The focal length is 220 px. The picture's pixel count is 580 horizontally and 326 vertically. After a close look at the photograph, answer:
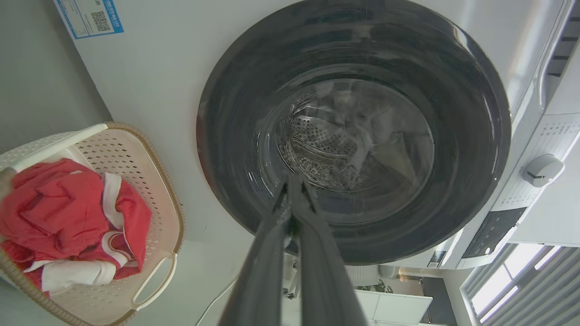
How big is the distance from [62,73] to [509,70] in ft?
2.289

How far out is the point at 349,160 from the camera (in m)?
0.421

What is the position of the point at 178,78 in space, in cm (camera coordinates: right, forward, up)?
(-18.1, 35.0, 15.3)

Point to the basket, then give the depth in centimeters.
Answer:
[136, 154], 39.7 centimeters

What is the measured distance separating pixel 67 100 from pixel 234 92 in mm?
334

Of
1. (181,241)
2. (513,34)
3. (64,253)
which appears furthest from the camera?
(181,241)

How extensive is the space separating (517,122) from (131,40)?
0.581 m

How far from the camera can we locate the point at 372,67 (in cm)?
28.7

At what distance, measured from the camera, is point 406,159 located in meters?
0.374

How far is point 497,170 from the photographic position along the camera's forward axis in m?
0.302

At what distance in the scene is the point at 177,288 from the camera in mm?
712

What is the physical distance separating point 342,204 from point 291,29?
1.092 feet

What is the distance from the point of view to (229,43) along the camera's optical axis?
0.303m

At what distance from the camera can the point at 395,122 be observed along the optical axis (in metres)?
0.345

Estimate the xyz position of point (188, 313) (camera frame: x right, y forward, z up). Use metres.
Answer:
(-0.367, 0.778, -0.502)

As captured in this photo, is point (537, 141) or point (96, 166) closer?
point (537, 141)

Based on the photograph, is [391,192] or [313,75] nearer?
[313,75]

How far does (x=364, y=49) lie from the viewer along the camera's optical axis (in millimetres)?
271
